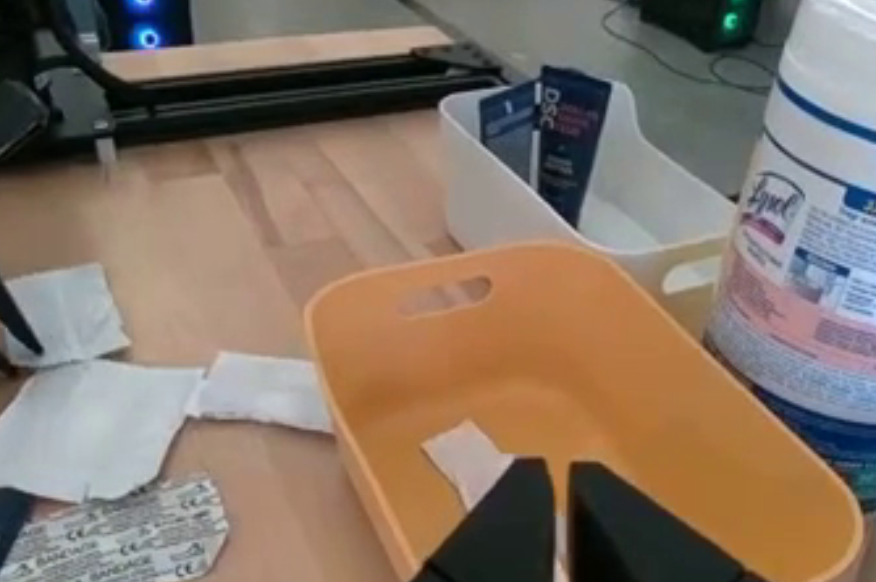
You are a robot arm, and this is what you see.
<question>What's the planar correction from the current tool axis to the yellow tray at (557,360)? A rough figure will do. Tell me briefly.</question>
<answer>You'd move 2cm right and 10cm down.</answer>
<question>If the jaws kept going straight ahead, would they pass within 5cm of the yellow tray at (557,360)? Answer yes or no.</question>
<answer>No</answer>
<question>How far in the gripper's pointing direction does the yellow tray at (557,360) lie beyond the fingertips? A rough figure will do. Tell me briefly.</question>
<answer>Around 29cm forward.</answer>
